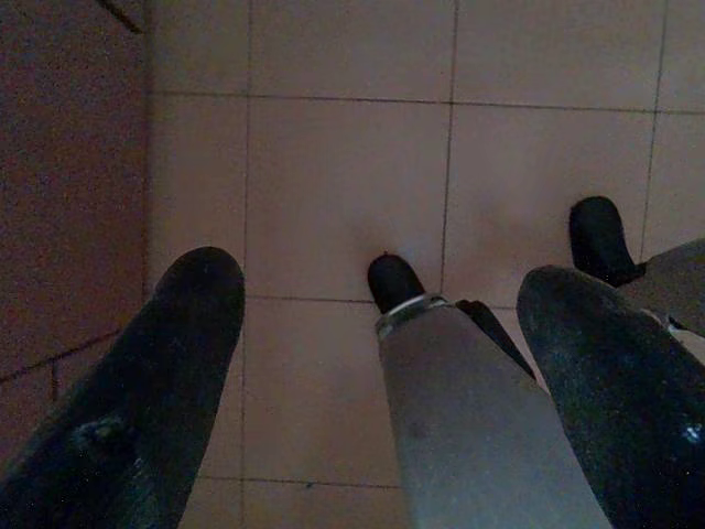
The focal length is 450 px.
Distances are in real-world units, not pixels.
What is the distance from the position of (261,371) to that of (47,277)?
1.079ft

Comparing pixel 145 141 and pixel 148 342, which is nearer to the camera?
pixel 148 342

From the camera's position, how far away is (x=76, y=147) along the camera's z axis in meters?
0.478

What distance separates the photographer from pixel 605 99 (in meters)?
0.621

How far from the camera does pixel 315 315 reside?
0.673 m

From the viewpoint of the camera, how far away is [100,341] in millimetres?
545

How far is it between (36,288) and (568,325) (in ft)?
1.624

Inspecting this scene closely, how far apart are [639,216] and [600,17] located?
0.934ft

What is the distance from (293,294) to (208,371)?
1.953 ft

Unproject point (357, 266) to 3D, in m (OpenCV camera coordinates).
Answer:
(0.005, 0.004, 0.663)

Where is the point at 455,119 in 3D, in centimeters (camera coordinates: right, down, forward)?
(14.6, -20.6, 63.0)

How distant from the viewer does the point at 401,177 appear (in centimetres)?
64.6

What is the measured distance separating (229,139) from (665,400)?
66.3cm

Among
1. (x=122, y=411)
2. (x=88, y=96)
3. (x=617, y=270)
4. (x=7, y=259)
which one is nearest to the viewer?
(x=122, y=411)

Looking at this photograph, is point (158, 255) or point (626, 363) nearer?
point (626, 363)

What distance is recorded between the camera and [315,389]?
684mm

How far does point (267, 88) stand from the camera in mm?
638

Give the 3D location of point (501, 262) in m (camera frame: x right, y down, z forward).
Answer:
(0.219, -0.001, 0.653)

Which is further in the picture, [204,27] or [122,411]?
[204,27]

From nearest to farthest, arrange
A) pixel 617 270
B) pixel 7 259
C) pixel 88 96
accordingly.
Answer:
pixel 7 259 < pixel 88 96 < pixel 617 270

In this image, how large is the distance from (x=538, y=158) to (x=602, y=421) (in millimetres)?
633

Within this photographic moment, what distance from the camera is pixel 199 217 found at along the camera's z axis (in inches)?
26.11

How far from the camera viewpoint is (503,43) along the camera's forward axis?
0.615 m
